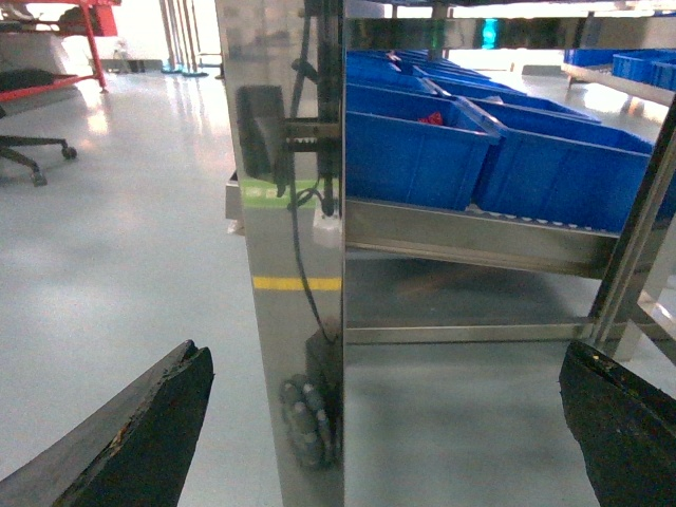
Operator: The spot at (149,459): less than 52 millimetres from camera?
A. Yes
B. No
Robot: B.
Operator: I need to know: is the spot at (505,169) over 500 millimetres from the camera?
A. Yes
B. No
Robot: A.
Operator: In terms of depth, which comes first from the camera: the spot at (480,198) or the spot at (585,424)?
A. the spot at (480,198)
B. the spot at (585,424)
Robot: B.
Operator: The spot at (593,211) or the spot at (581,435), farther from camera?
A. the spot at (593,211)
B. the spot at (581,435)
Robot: A.
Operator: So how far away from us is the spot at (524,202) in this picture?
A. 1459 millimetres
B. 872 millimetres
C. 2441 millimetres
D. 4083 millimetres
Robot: B.
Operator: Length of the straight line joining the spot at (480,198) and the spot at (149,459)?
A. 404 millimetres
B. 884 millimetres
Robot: B.
